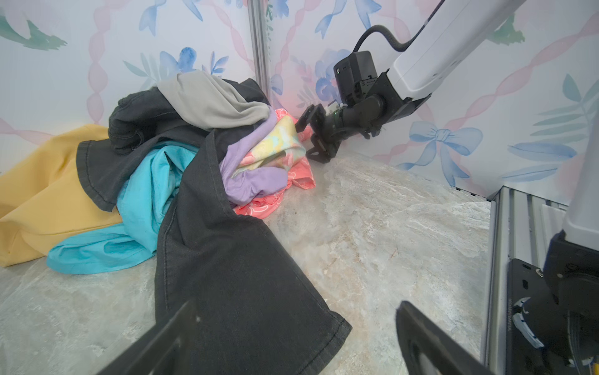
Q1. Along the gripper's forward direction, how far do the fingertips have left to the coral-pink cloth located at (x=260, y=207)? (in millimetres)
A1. Roughly 283 mm.

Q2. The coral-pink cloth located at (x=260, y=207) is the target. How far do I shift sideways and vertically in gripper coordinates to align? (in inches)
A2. Left 2.4 in and down 4.6 in.

